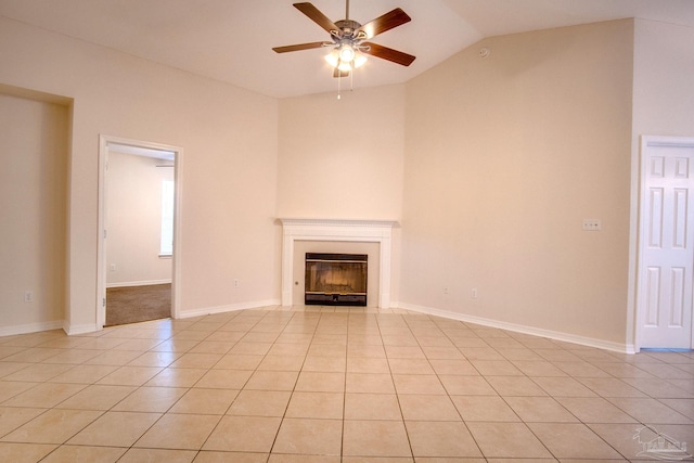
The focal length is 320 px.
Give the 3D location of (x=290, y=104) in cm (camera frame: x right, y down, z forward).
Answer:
(-88, -196, 493)

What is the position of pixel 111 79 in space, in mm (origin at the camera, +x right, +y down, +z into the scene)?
(-2628, -1692, 3555)

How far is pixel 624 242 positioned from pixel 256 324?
162 inches

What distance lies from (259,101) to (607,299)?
16.5 feet

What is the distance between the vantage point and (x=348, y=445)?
5.77 ft

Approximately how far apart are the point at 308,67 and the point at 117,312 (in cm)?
417

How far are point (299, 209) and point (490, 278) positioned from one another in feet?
9.43

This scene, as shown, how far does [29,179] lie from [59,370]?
7.13 ft

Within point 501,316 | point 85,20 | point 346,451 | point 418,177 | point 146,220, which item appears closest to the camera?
point 346,451

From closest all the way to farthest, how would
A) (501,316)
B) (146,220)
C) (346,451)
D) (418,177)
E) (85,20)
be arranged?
1. (346,451)
2. (85,20)
3. (501,316)
4. (418,177)
5. (146,220)

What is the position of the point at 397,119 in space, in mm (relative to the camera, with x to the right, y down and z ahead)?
(765, -1695, 4840)

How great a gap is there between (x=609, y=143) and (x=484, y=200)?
134 cm

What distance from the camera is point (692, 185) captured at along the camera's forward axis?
328 centimetres

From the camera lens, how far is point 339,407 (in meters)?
2.13

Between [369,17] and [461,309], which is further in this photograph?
[461,309]

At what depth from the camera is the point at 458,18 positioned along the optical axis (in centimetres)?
357

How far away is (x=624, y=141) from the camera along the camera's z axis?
128 inches

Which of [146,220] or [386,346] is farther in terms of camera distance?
[146,220]

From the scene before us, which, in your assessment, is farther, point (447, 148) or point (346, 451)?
point (447, 148)

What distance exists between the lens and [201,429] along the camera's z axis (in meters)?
1.86

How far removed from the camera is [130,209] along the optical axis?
633cm

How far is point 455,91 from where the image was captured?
431cm

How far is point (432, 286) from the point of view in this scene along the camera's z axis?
454 centimetres
